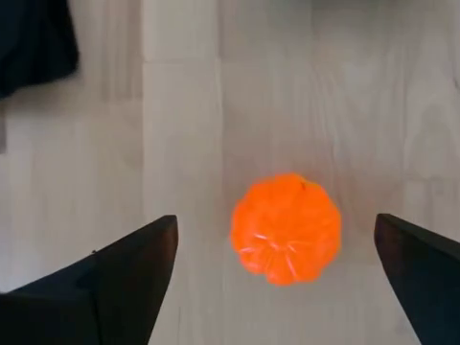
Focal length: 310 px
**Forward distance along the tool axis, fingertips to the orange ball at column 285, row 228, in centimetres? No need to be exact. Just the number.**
2

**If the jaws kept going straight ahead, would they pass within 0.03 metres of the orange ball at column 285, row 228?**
Yes.

